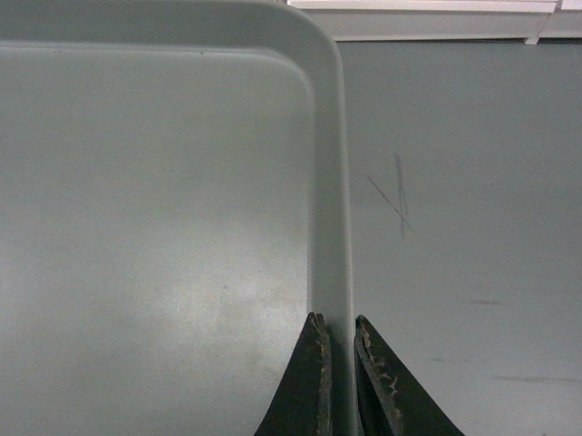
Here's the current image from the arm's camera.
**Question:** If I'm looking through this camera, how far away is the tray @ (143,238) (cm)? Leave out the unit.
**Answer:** 11.6

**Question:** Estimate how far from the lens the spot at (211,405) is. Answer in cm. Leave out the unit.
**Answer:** 9.5

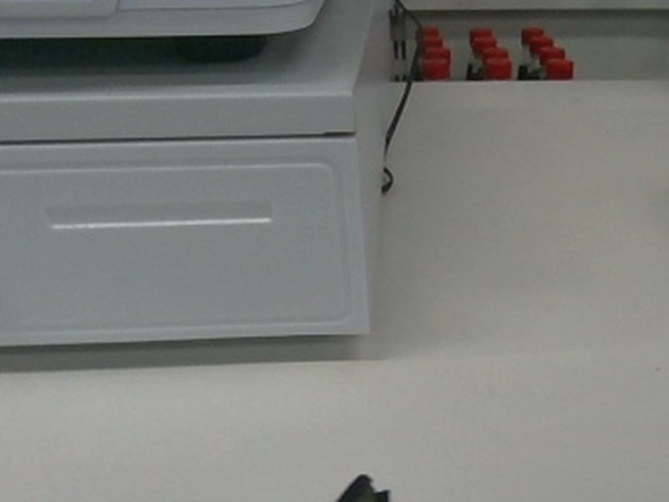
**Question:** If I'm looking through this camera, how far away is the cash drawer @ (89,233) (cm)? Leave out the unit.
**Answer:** 30.4

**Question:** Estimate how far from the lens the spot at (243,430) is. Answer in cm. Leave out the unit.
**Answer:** 28.8

